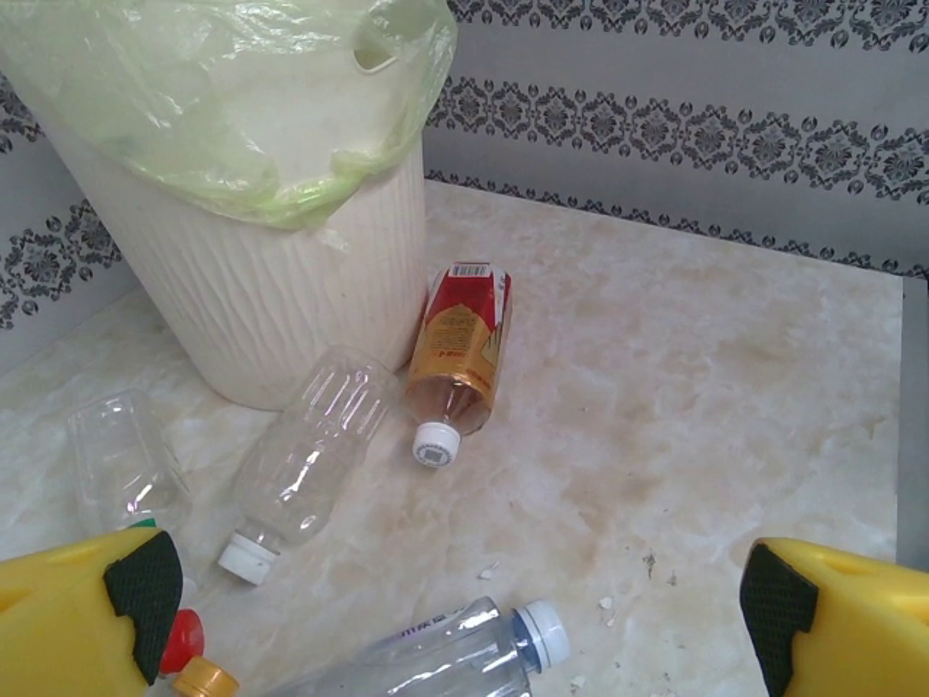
Input: With 60 cm more along my pointing direction, would I still be short of the bin near <291, 291>? (Y/N)
Output: N
Input: The bin near <291, 291> is on the left or the right of the end effector?
Output: From what I can see, left.
Input: In the direction the gripper is pointing, how far off is the red-labelled bottle near <457, 341>?
Output: I'd say 30.9 cm.
